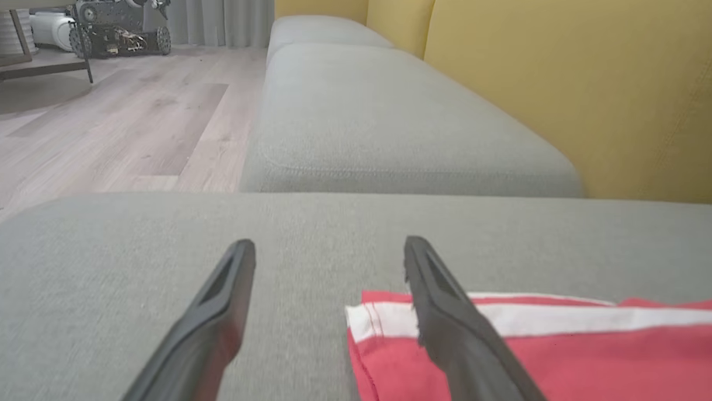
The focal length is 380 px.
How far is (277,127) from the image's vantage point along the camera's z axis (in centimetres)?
64.7

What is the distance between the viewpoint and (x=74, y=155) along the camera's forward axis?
1.243 meters

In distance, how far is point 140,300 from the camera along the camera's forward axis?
0.243 m

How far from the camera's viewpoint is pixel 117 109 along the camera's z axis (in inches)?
66.00

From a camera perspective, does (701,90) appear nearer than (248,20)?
Yes

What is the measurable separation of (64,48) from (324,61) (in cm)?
261.9

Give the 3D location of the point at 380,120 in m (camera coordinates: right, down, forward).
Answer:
(0.041, -0.137, 0.664)

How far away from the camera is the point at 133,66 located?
243.5cm

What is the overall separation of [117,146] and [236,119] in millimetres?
524

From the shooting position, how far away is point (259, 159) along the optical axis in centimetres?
58.6

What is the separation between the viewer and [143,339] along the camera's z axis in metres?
0.216

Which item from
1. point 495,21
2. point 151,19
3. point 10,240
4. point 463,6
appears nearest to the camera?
point 10,240

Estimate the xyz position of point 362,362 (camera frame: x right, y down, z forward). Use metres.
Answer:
(0.004, 0.086, 0.197)

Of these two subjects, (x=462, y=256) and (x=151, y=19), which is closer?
(x=462, y=256)

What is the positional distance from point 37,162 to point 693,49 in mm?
1642

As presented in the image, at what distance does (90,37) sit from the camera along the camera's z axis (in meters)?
2.536

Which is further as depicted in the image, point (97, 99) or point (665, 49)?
point (97, 99)

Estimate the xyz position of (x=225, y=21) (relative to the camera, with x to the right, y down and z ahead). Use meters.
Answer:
(-1.143, -1.574, 3.290)

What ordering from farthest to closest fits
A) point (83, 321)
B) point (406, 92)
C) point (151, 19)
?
point (151, 19) → point (406, 92) → point (83, 321)

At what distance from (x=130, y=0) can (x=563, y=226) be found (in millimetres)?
3343

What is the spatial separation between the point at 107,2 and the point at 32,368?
331.3 centimetres

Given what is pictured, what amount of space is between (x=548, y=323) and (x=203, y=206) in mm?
310

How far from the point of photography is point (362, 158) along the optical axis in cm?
57.6
